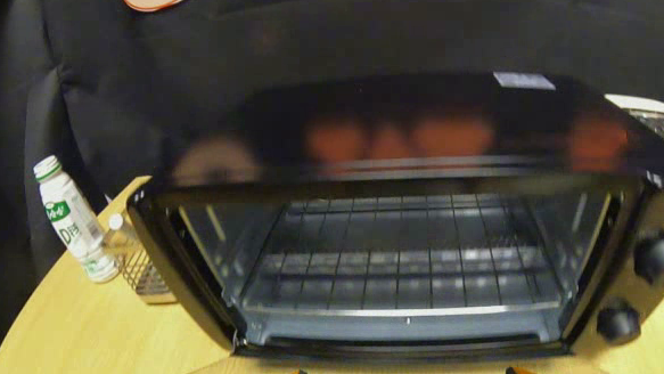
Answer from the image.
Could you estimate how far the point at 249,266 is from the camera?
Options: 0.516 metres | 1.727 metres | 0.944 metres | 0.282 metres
0.282 metres
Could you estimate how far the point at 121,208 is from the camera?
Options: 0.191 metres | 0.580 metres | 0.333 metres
0.580 metres
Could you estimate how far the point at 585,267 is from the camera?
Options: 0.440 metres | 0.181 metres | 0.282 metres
0.181 metres
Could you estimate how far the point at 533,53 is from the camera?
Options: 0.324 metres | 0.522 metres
0.522 metres
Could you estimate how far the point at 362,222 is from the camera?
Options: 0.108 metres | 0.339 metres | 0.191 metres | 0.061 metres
0.339 metres
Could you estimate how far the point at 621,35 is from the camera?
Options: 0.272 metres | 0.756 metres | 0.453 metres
0.453 metres
